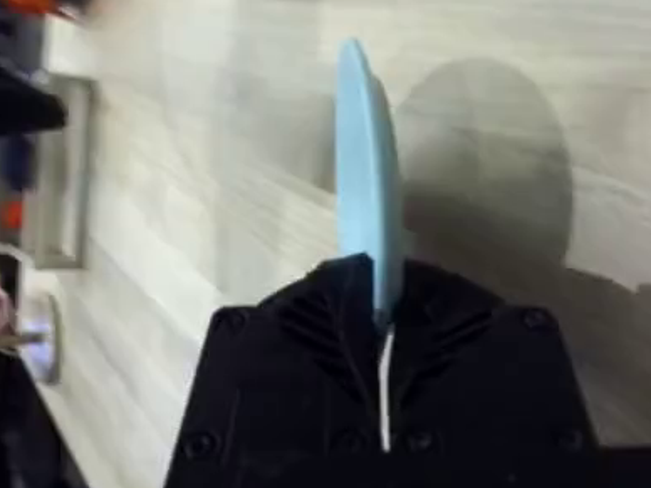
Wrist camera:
<question>Work out how far pixel (507, 9) is from pixel (630, 200). [cm] Leave out the unit.</question>
<answer>8.8</answer>
<question>Ranking pixel (270, 185) and pixel (507, 9) by distance from the camera, which comes out farther?</question>
<answer>pixel (270, 185)</answer>
<question>Of the two, pixel (126, 205) and pixel (630, 200), which is closest to the camera?</question>
<answer>pixel (630, 200)</answer>
<question>Pixel (146, 4) or pixel (470, 203), farther from camera?</question>
<answer>pixel (146, 4)</answer>
